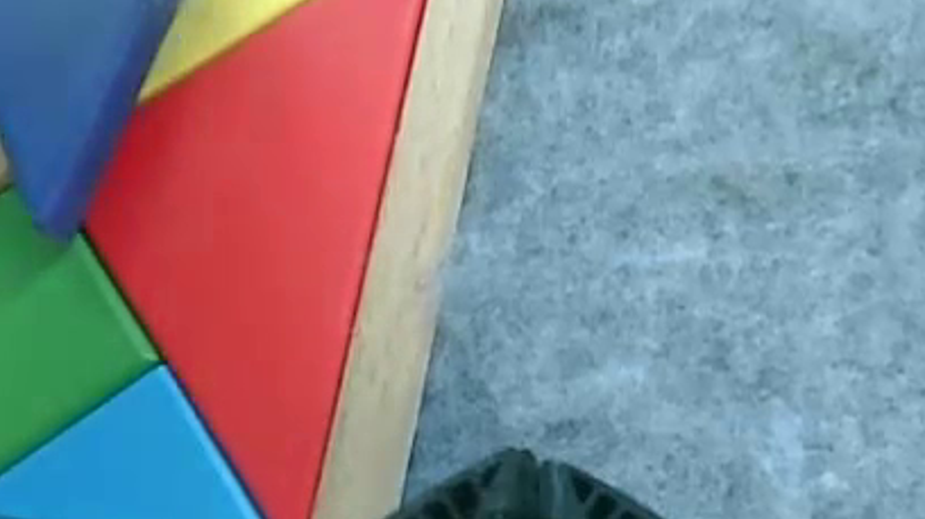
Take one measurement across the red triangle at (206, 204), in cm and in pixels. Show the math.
Actual size ≈ 3.9 cm
Endpoints: (103, 182), (371, 241)
Apparent size = √((371 − 103)² + (241 − 182)²) = 274 px
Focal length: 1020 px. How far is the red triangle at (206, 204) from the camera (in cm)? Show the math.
Depth = focal length × actual size / apparent size = 1020 × 3.9 / 274 = 14.5 cm
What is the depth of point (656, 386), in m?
0.145
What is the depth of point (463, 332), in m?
0.148
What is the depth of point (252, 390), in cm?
13.8
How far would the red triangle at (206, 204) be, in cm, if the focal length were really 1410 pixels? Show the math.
Depth = focal length × actual size / apparent size = 1410 × 3.9 / 274 = 20.1 cm
